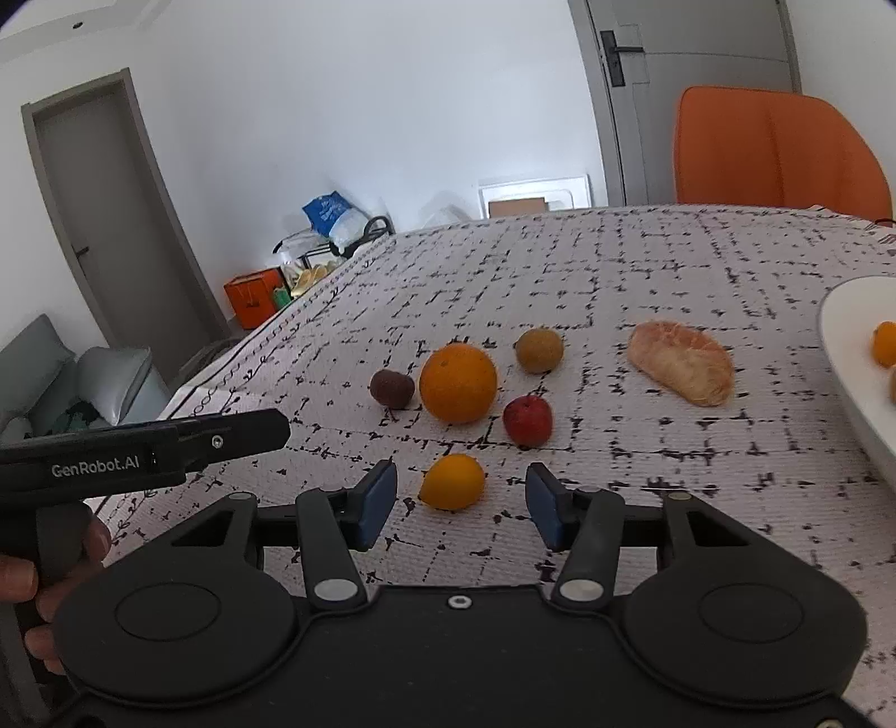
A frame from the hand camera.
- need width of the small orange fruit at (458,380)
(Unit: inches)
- approx. 1.6 in
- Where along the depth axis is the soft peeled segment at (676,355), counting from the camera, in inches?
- approx. 7.8 in
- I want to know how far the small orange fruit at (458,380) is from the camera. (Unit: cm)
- approx. 20.3 cm
